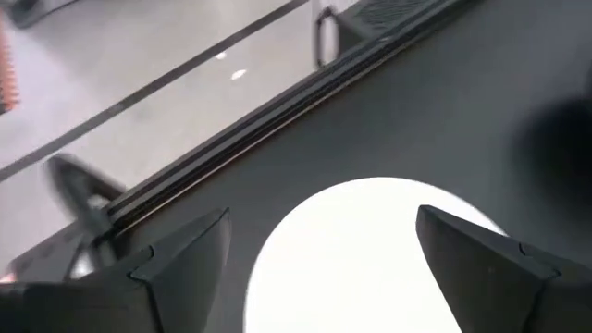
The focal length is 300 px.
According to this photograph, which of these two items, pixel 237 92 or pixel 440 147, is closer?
pixel 440 147

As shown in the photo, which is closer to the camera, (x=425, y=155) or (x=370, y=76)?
(x=425, y=155)

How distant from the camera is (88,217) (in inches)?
9.95

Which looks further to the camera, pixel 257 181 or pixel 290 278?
pixel 257 181

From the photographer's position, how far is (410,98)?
0.295 m

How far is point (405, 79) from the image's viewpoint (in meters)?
0.306

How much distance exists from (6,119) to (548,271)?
6.798 ft

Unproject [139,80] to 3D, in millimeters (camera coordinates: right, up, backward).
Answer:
(-792, 441, -1477)

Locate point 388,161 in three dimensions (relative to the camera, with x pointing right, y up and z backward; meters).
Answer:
(0.081, 0.007, -0.268)

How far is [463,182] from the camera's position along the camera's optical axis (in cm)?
25.2

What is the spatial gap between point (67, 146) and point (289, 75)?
3.486 ft

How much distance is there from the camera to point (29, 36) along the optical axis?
69.05 inches

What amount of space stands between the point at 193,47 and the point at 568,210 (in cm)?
164.6

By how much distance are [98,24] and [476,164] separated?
2.145 m

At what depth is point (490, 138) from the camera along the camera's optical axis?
267mm

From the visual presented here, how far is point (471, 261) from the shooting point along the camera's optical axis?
0.079 m

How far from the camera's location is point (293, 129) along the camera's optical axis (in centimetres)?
29.2
